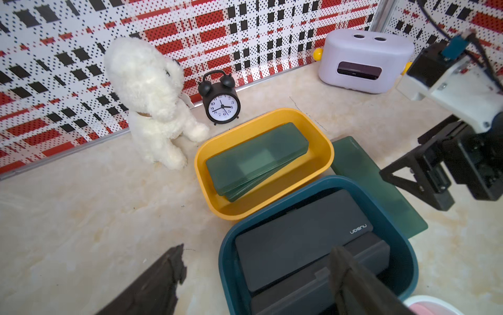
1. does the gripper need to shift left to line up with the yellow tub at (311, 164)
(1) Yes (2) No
2
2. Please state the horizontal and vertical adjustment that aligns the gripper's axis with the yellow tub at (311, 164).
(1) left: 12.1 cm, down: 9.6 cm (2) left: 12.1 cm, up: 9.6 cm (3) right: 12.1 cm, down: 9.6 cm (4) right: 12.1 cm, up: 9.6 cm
3
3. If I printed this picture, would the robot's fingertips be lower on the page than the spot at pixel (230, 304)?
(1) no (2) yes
1
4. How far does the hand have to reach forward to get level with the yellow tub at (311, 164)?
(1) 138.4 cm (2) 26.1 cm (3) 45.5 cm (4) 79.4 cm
2
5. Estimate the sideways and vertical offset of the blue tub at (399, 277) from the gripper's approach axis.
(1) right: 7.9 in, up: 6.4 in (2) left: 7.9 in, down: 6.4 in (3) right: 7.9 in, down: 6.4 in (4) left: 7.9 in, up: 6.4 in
3
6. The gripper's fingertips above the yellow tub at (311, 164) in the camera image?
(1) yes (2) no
2
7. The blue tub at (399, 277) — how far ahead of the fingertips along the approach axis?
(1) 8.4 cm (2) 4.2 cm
1
